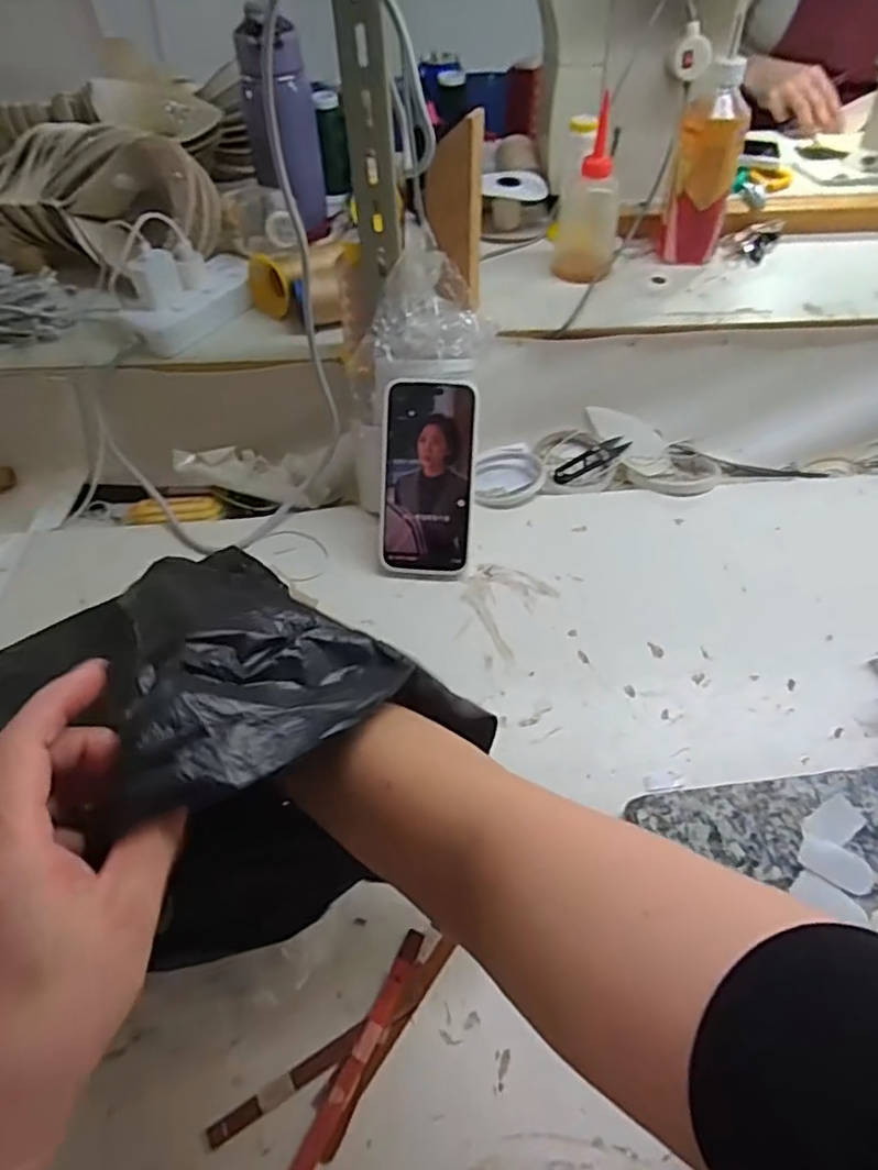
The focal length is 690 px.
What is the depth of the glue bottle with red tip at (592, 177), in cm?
72.0
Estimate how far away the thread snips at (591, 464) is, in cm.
71.9
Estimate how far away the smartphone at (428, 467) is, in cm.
59.9
